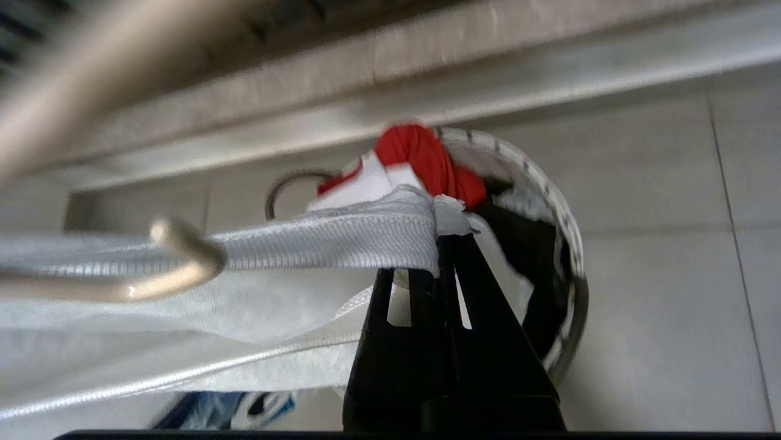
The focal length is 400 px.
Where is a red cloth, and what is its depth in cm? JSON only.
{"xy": [407, 144], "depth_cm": 47.4}
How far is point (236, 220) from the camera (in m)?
1.086
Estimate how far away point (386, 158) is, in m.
0.470
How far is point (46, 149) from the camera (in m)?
1.058
